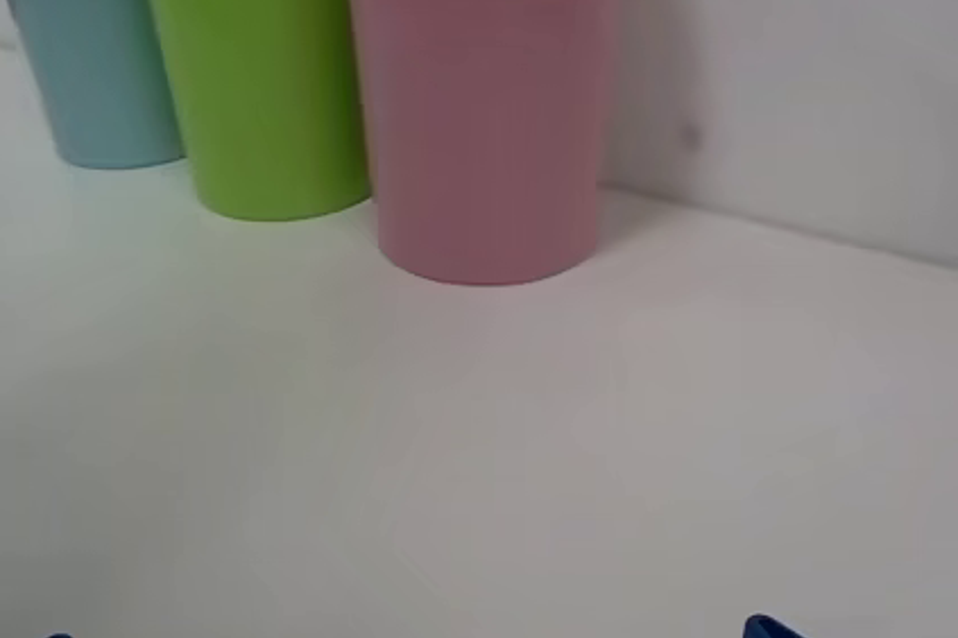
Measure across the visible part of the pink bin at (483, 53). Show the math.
True span: about 14.5 cm
Opposite edges: (358, 62), (614, 62)
Apparent span = 614 - 358 = 256 px
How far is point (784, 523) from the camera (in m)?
0.386
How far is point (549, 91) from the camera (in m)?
0.478
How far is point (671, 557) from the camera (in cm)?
37.4
